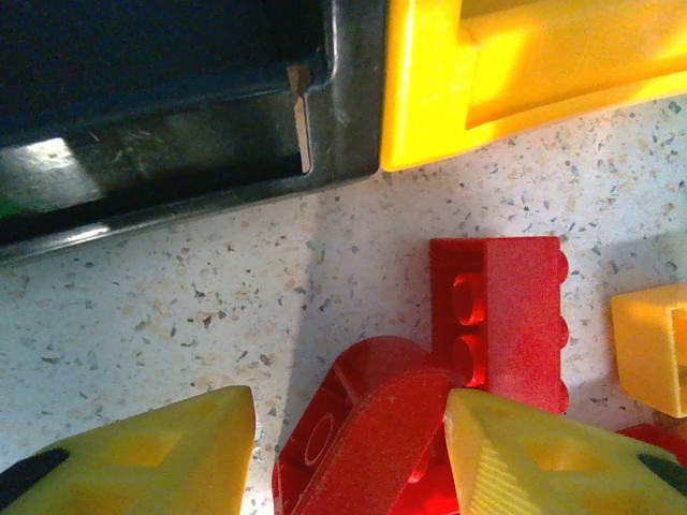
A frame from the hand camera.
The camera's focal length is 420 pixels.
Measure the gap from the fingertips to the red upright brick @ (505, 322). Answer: approx 4.0 centimetres
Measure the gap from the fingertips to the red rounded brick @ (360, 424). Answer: approx 0.6 centimetres
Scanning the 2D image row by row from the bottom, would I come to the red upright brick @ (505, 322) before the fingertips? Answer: no
